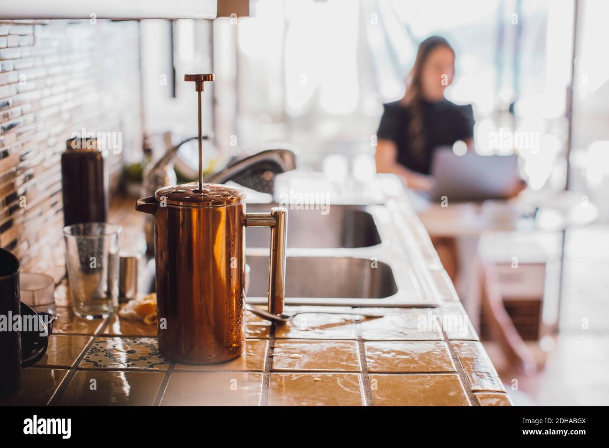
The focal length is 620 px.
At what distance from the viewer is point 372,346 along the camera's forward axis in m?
1.02

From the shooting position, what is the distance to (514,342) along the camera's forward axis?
311cm

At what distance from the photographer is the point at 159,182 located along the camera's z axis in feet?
4.88

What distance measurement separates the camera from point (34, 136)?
4.45 feet

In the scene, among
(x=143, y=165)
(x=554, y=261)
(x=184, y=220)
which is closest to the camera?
(x=184, y=220)

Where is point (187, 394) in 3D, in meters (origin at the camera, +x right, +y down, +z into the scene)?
(-0.16, 0.24, 0.85)

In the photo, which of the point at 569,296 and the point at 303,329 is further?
the point at 569,296

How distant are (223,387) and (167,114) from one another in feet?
8.61

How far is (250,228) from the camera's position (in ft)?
6.20

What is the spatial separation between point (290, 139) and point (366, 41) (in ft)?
3.07

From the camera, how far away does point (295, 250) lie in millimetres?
1469

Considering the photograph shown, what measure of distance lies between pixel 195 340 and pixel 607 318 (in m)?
3.82

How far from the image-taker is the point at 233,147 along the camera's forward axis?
15.1 feet

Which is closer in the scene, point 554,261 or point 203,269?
point 203,269

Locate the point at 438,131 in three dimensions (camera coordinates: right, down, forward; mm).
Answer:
(692, -477, 3170)

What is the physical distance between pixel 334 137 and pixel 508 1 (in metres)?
1.60

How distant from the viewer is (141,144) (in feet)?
8.39

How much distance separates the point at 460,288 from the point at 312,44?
2.31m

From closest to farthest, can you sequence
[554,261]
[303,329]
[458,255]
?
[303,329]
[458,255]
[554,261]

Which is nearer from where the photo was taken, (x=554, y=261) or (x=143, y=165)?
(x=143, y=165)

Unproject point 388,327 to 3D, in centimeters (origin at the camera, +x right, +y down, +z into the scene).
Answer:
(15, 18, 110)

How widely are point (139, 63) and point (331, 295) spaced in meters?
1.45
